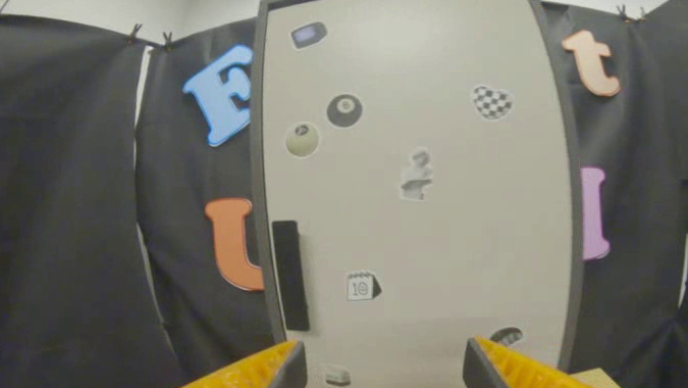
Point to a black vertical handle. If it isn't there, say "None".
<289, 275>
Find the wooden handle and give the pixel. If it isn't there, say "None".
None
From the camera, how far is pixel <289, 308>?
Roughly 39.4 cm from the viewpoint.
